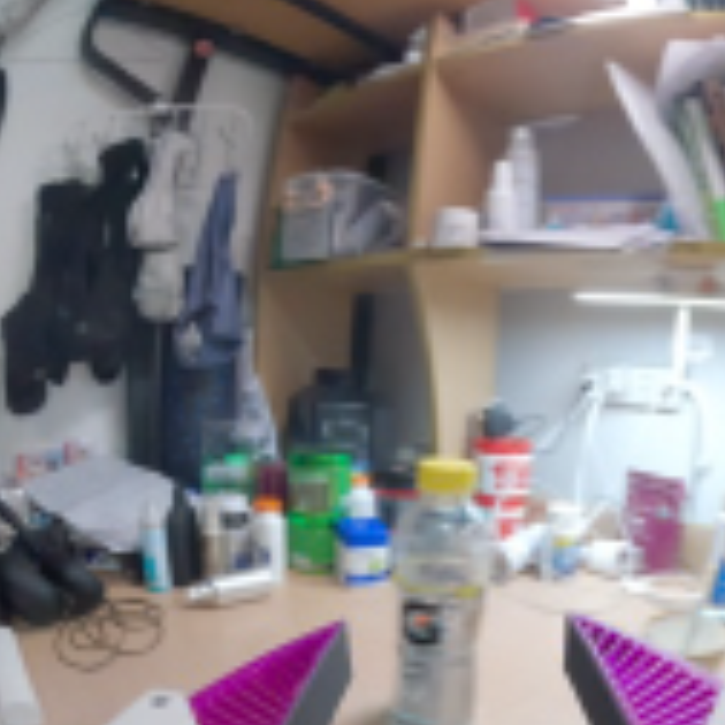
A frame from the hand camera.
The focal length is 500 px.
measured depth of the spot at pixel (x=664, y=313)	0.818 meters.
the spot at pixel (x=112, y=537) to the spot at pixel (x=451, y=520) straight line	0.478 meters.
the spot at pixel (x=112, y=537) depth (from camera)	0.574 meters.
camera depth of the spot at pixel (x=457, y=497)	0.342 meters.
the spot at pixel (x=411, y=48) range from camera	0.799 meters.
